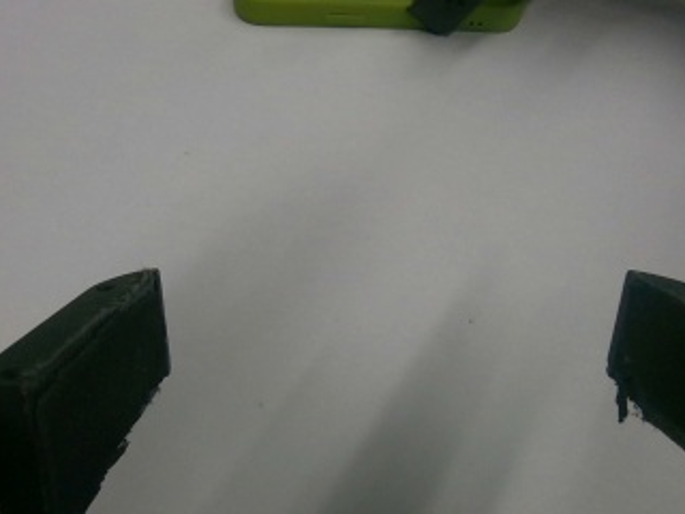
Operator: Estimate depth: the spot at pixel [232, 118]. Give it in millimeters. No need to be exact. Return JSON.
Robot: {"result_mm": 193}
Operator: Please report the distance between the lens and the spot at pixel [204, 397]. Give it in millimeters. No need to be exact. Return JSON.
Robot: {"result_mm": 133}
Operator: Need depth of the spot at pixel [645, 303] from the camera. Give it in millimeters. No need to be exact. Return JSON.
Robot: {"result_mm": 82}
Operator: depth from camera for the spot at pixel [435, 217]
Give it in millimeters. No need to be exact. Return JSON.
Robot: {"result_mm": 174}
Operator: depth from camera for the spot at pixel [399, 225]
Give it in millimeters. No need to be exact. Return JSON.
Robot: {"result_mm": 171}
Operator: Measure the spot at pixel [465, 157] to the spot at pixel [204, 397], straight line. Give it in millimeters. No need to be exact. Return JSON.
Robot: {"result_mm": 135}
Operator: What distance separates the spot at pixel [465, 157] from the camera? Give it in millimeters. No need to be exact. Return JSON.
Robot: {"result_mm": 192}
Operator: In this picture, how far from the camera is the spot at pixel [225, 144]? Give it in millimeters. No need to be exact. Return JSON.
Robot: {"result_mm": 185}
